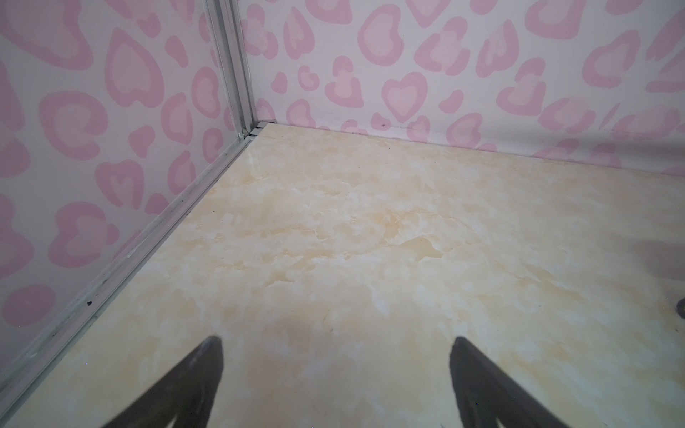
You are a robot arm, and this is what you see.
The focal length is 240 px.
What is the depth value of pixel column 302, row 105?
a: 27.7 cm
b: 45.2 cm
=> b
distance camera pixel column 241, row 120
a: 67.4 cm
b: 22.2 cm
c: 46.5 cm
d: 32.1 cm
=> c
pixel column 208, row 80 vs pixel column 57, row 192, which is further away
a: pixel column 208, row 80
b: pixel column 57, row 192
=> a
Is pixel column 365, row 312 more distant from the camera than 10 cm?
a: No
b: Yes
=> b
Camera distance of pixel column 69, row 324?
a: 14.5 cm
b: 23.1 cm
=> b
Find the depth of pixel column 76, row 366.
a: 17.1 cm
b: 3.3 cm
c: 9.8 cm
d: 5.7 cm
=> a
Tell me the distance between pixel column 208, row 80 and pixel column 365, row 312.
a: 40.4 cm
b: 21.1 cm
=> a
